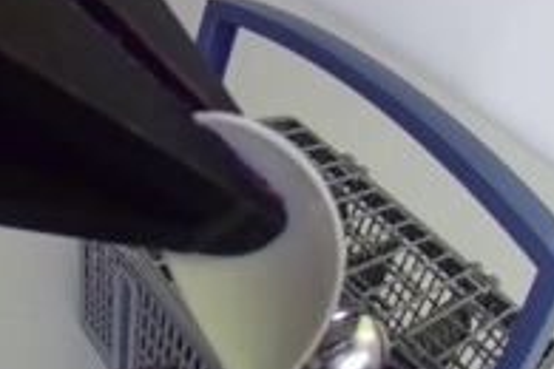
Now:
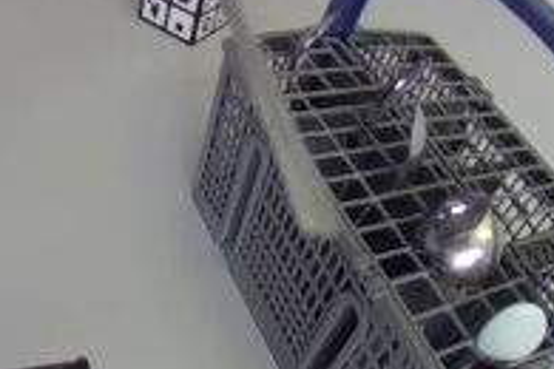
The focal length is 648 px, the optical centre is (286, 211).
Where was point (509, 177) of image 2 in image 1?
[397, 257]
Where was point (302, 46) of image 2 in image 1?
hidden
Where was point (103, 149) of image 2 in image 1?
out of view
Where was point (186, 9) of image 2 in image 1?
hidden
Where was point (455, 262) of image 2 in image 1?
out of view
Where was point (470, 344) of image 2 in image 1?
out of view
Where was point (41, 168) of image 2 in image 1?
out of view
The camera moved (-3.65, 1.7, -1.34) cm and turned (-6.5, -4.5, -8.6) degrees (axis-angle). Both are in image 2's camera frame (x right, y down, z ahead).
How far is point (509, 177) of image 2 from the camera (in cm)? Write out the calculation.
Match in image 1: (397, 257)
Lens distortion: too large to triangulate
Depth ≈ 32.4 cm
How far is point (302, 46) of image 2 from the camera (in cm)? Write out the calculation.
Match in image 1: hidden, so can't triangulate
Depth ≈ 33.1 cm
